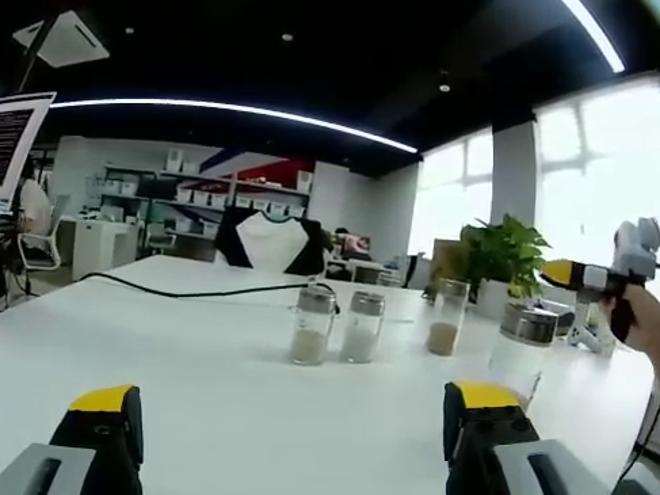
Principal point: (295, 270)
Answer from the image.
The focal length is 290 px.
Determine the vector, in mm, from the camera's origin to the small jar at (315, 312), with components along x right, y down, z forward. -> [23, 56, 323]
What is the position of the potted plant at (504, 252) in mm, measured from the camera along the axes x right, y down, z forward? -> [707, -34, 775]
